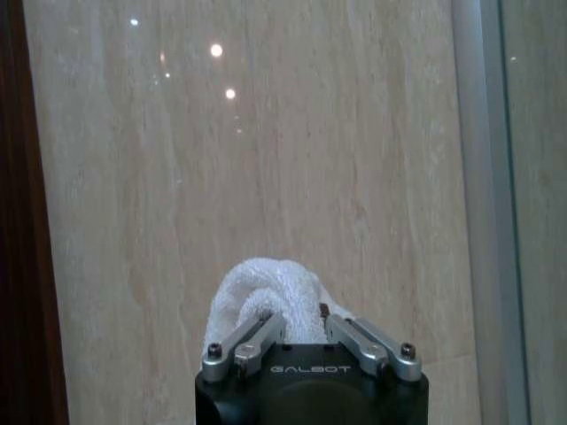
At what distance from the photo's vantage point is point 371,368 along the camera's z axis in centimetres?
12.3

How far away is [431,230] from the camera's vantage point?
0.34 metres

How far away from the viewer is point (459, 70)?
13.31 inches

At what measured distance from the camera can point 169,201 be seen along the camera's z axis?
0.32m

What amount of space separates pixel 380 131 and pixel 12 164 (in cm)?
38.8

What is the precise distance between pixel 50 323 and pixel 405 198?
1.306 ft

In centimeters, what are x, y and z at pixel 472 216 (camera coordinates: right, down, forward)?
(21.6, 0.0, 33.4)

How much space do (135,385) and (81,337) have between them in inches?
2.72

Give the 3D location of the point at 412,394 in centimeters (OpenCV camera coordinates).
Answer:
(4.9, 5.3, 11.3)

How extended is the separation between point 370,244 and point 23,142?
37.3 centimetres

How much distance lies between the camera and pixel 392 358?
129 millimetres

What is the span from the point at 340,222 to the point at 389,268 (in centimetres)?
7.0

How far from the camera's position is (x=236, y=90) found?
322mm

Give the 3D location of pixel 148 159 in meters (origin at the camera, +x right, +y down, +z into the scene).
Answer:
(-0.151, -0.046, 0.314)

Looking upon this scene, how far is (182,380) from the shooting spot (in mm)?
314

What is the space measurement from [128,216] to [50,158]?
94mm

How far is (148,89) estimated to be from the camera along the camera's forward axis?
1.031 feet

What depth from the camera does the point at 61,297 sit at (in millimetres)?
306
